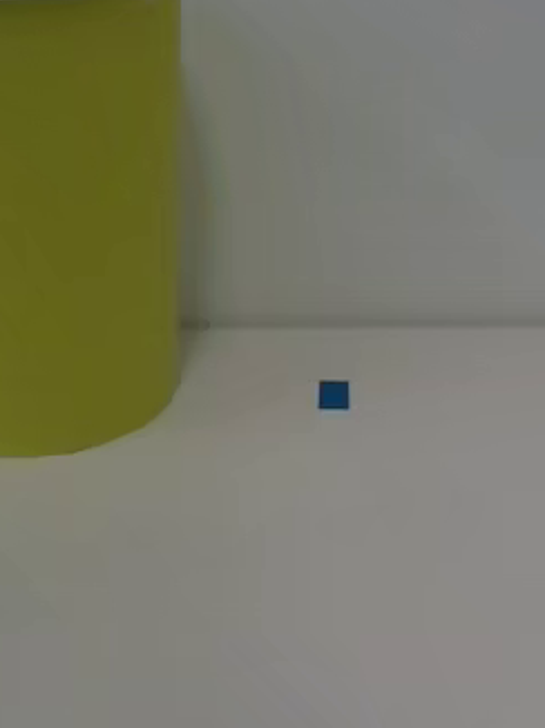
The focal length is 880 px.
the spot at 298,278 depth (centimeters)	65.4
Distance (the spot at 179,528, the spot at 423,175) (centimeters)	31.5
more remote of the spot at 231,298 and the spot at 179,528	spot at 231,298
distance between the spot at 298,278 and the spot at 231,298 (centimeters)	5.2
